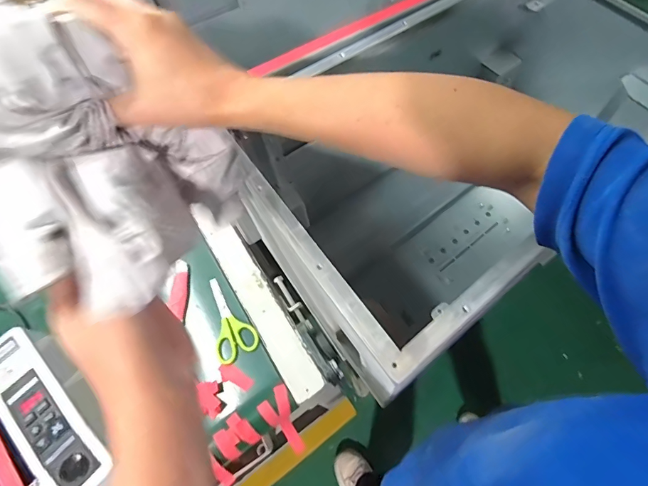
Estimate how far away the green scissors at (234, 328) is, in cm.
59.4
